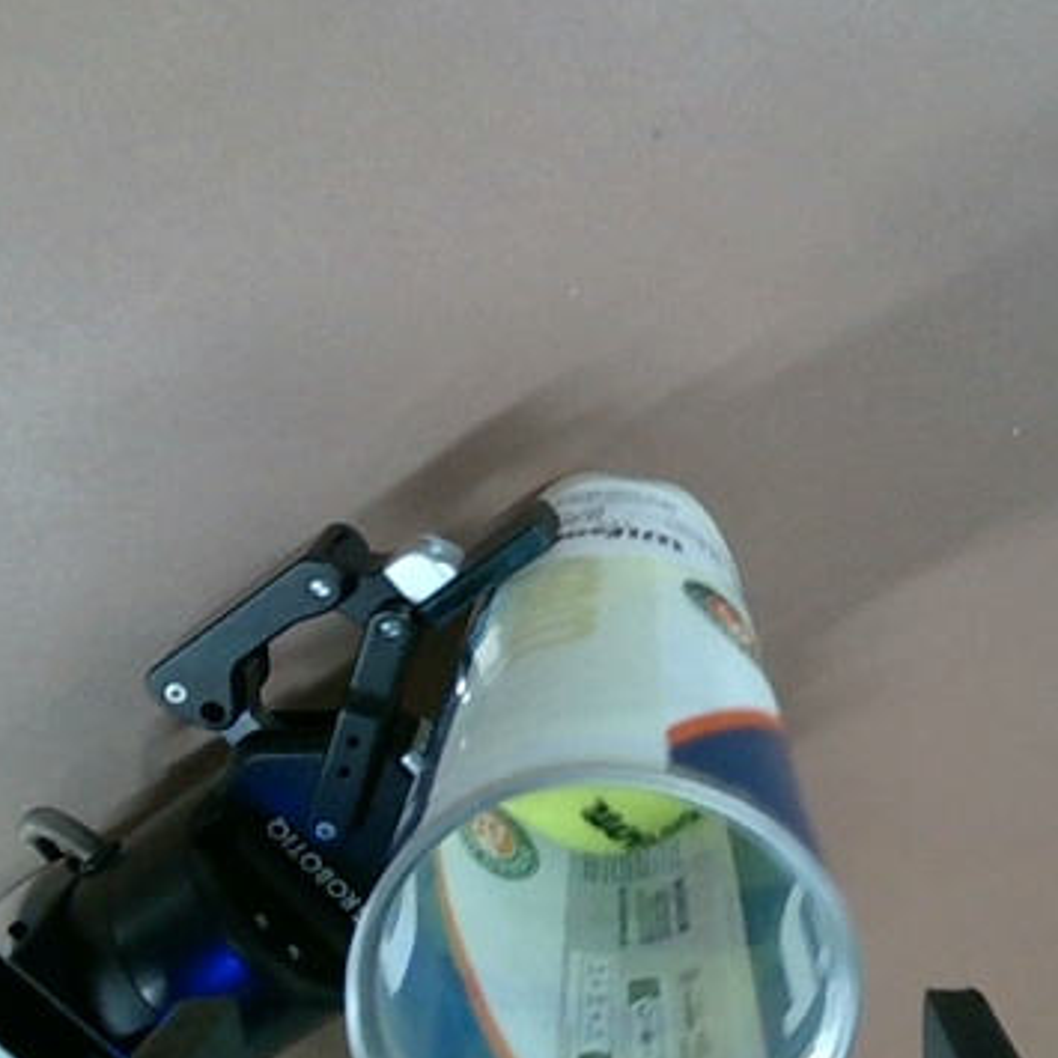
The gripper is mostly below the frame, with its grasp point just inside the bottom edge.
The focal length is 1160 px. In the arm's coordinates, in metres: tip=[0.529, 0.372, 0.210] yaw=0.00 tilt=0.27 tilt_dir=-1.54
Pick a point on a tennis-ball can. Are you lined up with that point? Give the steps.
Tennis-ball can: pixel (606, 982)
Where the gripper would land: (612, 525)
Error right in the image: about 0.001 m
Error up in the image: about -0.035 m
Image right, in the arm's axes = (cos(yaw), sin(yaw)) = (cos(0.00), sin(0.00)) = (1.000, 0.000)
Image up, in the arm's axes = (-sin(yaw), cos(yaw)) = (0.000, 1.000)
Move = error right * image right + error up * image up = 0.001 * (1.000, 0.000) + (-0.035) * (0.000, 1.000) = (0.001, -0.035) m
New position = tip + move = (0.529, 0.372) + (0.001, -0.035) = (0.530, 0.337) m
Length of the move = sqrt(0.001^2 + (-0.035)^2) = 0.035 m
Lined up (within 0.02 m)? 0.035 >= 0.02, so no
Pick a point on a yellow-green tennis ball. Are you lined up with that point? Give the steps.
Yellow-green tennis ball: pixel (585, 818)
Where the gripper would land: (612, 525)
Error right in the image: about -0.004 m
Error up in the image: about -0.023 m
Image right, in the arm's axes = (cos(yaw), sin(yaw)) = (cos(0.00), sin(0.00)) = (1.000, 0.000)
Image up, in the arm's axes = (-sin(yaw), cos(yaw)) = (0.000, 1.000)
Move = error right * image right + error up * image up = -0.004 * (1.000, 0.000) + (-0.023) * (0.000, 1.000) = (-0.004, -0.023) m
New position = tip + move = (0.529, 0.372) + (-0.004, -0.023) = (0.525, 0.349) m
Length of the move = sqrt((-0.004)^2 + (-0.023)^2) = 0.023 m
Lined up (within 0.02 m)? 0.023 >= 0.02, so no
